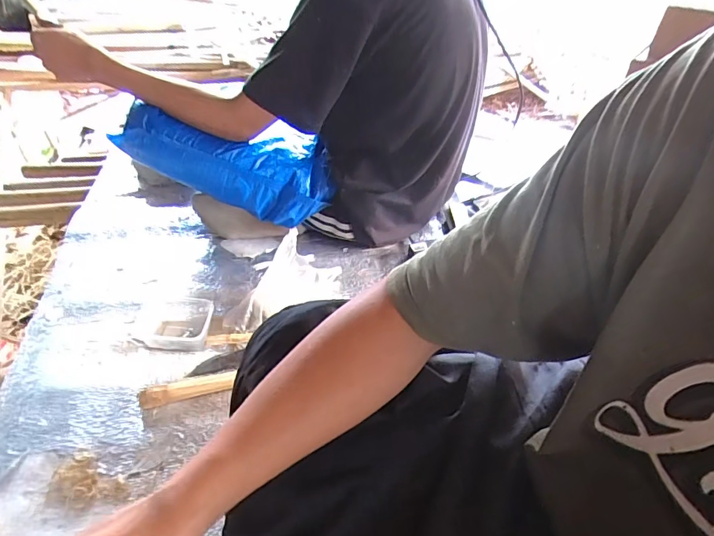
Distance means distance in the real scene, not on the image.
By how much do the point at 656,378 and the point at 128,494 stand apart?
55.1 centimetres

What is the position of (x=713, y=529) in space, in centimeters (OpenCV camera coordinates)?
(20.0, 14.7, 24.8)

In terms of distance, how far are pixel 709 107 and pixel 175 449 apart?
61.1 cm

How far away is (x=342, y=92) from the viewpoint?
0.707 metres

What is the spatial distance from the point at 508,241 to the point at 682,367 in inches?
4.75

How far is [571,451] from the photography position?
0.310 meters

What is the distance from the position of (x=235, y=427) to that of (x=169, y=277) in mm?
531

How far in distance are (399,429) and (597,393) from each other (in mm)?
160

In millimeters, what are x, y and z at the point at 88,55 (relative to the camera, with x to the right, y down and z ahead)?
(-428, -339, 703)

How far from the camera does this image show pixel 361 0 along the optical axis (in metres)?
0.488

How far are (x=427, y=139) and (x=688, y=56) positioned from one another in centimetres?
55.9

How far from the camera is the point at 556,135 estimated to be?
64.85 inches

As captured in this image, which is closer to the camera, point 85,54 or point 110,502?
point 110,502

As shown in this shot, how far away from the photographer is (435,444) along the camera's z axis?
362 mm

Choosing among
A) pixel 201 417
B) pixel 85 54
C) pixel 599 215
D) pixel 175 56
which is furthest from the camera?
pixel 175 56

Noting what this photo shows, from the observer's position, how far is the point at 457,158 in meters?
0.809

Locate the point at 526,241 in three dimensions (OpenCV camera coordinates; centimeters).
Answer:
(10.8, -1.7, 28.1)

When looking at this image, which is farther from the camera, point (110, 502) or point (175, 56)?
point (175, 56)

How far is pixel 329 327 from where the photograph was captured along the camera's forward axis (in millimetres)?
357

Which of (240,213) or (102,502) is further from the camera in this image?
(240,213)

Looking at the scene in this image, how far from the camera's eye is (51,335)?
69.5 cm

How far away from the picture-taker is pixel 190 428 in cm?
58.0

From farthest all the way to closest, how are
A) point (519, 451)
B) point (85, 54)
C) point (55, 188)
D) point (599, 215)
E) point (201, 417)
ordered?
point (55, 188), point (85, 54), point (201, 417), point (519, 451), point (599, 215)
